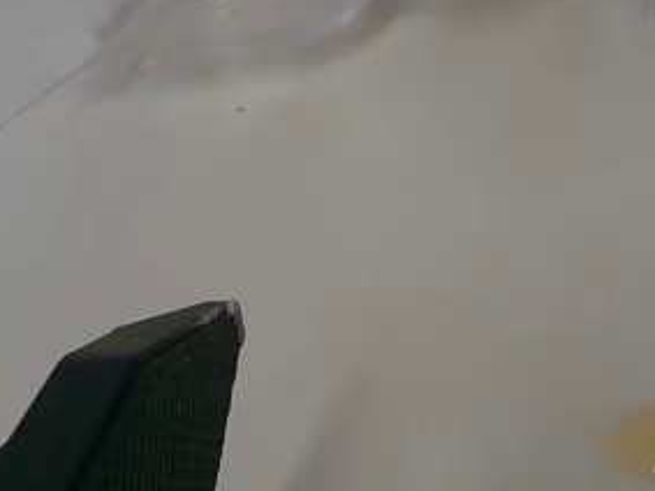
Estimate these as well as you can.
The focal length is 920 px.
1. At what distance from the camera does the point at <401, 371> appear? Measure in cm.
17.5
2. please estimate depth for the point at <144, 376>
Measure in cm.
7.9
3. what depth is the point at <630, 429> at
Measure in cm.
15.2
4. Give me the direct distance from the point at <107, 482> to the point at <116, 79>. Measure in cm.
24.2
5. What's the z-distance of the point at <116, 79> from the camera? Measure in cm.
29.7
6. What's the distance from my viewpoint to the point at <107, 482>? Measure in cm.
7.1
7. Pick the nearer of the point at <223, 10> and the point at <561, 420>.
point at <561, 420>
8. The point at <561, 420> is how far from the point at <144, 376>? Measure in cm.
9.9
